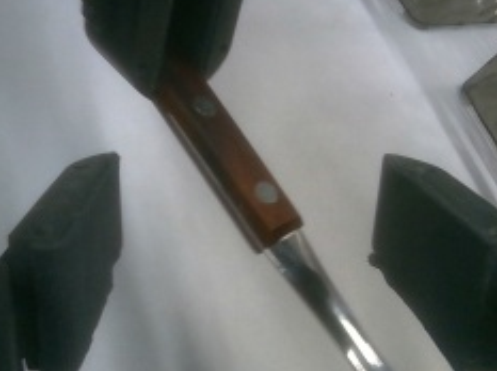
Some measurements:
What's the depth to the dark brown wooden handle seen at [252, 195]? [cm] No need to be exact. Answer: around 11cm
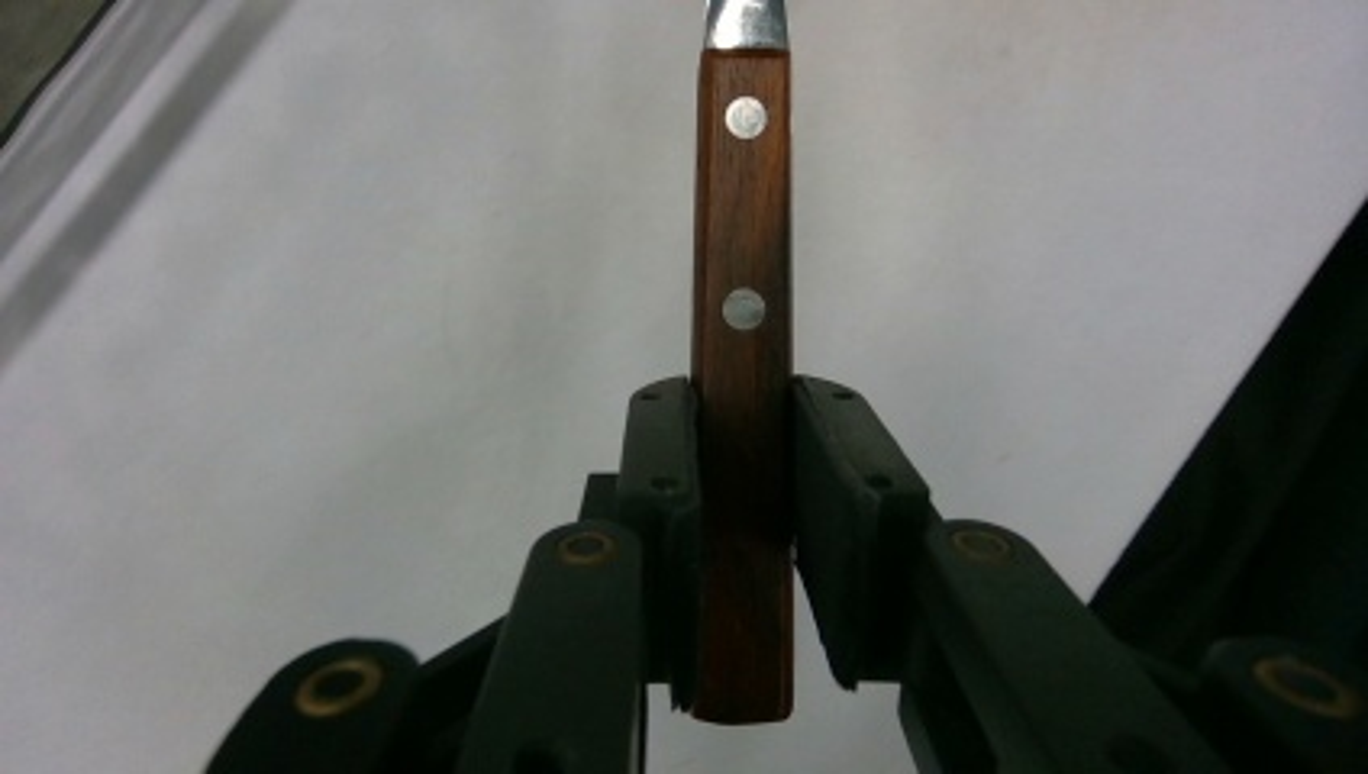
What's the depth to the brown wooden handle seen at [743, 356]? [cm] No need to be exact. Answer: around 9cm
